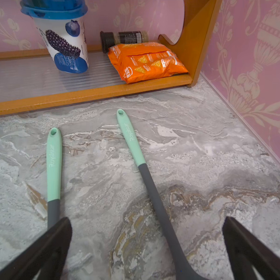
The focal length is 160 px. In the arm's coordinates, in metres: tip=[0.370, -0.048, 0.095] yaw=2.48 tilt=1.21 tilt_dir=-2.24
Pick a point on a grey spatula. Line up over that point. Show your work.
Grey spatula: pixel (151, 192)
Spot straight below the gripper: (143, 252)
Gap right in the image ≈ 0.008 m
Gap up in the image ≈ 0.056 m
Image right, in the arm's axes = (cos(yaw), sin(yaw)) = (cos(2.48), sin(2.48)) = (-0.789, 0.614)
Image up, in the arm's axes = (-sin(yaw), cos(yaw)) = (-0.614, -0.789)
Move = gap right × image right + gap up × image up = 0.008 × (-0.789, 0.614) + 0.056 × (-0.614, -0.789) = (-0.041, -0.039) m
New position = tip + move = (0.370, -0.048) + (-0.041, -0.039) = (0.329, -0.087) m
Distance to move = √((-0.041)² + (-0.039)²) = 0.057 m
Already lined up (within 0.02 m)? 0.057 ≥ 0.02, so no
